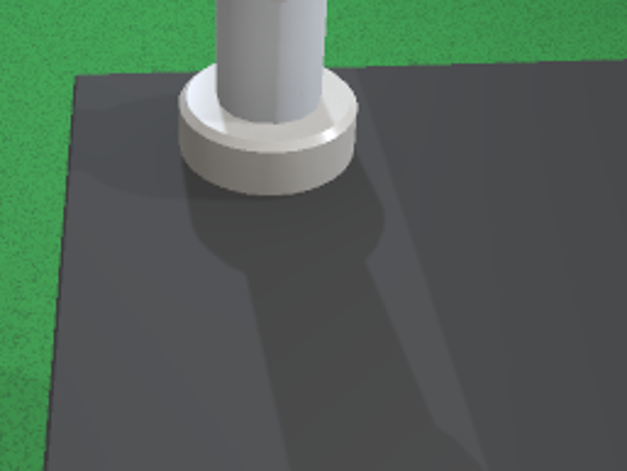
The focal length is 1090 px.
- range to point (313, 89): 56.5 centimetres
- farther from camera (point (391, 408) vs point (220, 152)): point (220, 152)
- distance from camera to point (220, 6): 53.7 centimetres
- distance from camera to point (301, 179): 56.6 centimetres
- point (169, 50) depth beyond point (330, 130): 149.3 centimetres
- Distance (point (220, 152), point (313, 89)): 5.9 centimetres
